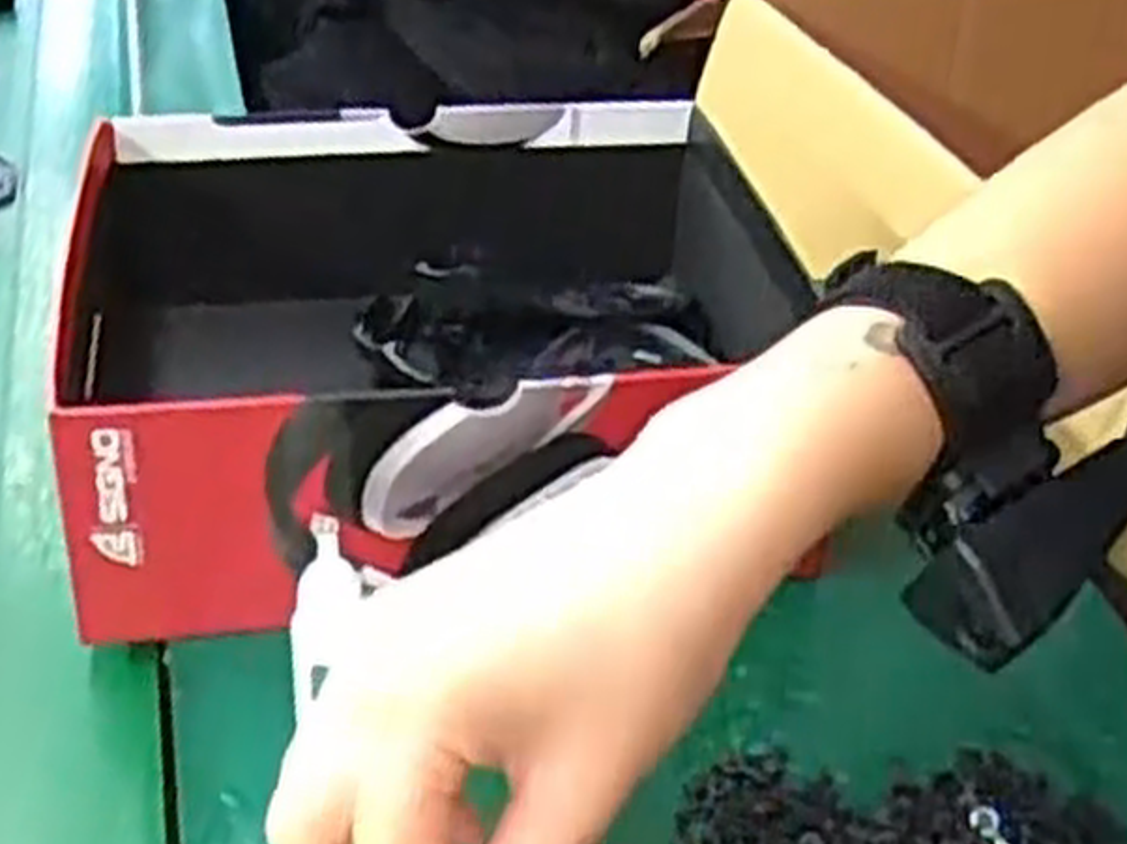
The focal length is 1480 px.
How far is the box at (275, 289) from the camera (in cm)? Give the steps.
Endpoints: (58, 304), (811, 304)
Real span ≈ 26.9 cm
Apparent span = 811 - 58 = 753 px
Depth = focal length · real span / apparent span = 1480 · 26.9 / 753 = 52.9 cm
